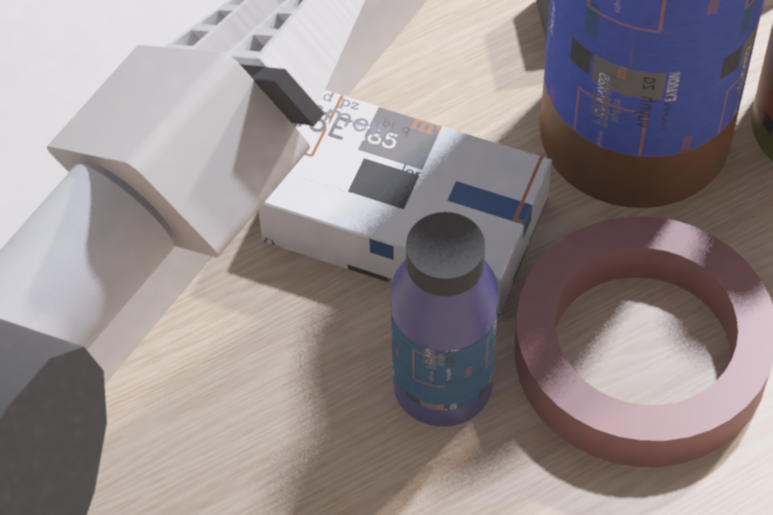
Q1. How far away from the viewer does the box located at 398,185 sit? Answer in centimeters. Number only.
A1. 85.6

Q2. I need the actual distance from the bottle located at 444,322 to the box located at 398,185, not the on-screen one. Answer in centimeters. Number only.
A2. 11.1

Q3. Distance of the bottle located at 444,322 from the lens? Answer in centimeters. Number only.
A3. 76.2

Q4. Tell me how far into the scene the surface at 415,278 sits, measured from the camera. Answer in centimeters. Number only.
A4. 75.1

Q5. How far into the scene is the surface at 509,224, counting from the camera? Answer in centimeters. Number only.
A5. 84.4

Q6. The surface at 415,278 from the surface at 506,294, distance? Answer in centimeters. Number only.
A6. 11.5

